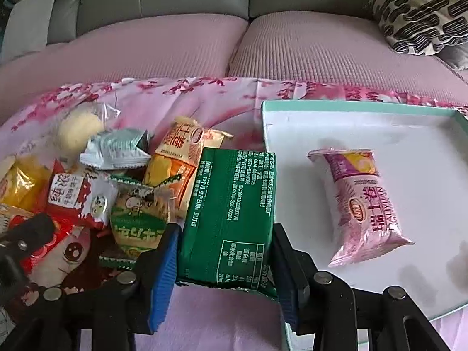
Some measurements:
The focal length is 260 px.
(1) Someone named the side of the pink packet at column 367, row 230 that the green block packet at column 227, row 236 is on and got it right. Which side did they name, left or right?
Solution: Left
(2) Quick one: tapping the pink packet at column 367, row 230 to move it nearer the green block packet at column 227, row 236. right or left side, as seen in the image?
Solution: Right
